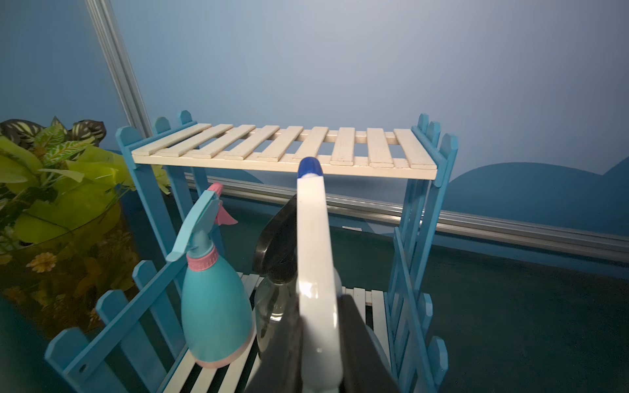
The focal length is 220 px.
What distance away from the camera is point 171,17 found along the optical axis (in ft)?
1.553

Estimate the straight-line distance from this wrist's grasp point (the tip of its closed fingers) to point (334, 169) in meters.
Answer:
0.113

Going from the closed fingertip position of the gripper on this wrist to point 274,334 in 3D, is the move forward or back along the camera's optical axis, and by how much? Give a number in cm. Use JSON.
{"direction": "back", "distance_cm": 2.5}

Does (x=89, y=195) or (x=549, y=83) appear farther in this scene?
(x=549, y=83)

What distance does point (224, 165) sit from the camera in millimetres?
202

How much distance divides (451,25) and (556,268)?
1.568ft

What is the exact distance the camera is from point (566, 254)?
1.393 ft

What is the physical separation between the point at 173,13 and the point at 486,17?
1.943ft

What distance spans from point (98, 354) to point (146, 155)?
0.171m

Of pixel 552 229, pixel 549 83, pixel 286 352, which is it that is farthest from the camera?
pixel 552 229

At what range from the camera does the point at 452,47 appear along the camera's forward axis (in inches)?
14.27

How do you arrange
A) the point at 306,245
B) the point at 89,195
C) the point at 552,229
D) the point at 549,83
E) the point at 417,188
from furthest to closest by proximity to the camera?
1. the point at 552,229
2. the point at 549,83
3. the point at 89,195
4. the point at 417,188
5. the point at 306,245

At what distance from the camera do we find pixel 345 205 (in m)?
0.506

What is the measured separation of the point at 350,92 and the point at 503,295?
0.446m

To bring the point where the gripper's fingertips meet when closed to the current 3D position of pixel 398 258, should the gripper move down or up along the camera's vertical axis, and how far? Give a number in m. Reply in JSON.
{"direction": "down", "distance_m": 0.041}

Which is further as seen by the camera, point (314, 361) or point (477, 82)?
point (477, 82)

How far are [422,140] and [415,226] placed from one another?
91 millimetres

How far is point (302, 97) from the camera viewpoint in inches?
18.50

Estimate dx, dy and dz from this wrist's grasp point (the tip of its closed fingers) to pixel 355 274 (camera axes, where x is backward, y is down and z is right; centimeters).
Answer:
(-34.0, 11.3, 8.1)

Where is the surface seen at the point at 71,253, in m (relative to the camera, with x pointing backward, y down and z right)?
(-0.315, 0.091, -0.347)

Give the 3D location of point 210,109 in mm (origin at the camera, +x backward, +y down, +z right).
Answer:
(-544, -176, -257)

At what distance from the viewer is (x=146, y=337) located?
247mm

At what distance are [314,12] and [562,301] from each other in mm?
641

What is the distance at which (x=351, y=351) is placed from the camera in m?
0.065

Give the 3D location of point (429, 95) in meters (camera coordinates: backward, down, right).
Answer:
(-0.398, -0.152, 0.208)

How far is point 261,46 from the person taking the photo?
0.449 meters

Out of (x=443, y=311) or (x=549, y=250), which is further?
(x=549, y=250)
